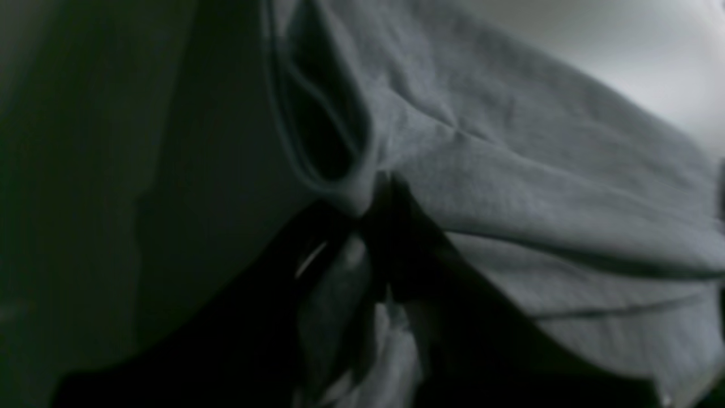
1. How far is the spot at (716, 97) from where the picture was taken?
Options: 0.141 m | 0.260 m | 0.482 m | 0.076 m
0.260 m
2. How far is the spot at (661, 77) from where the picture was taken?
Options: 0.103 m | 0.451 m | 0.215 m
0.215 m
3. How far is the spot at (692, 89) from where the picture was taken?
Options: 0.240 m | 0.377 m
0.240 m
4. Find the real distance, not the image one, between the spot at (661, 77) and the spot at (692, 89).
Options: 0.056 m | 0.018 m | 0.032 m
0.056 m
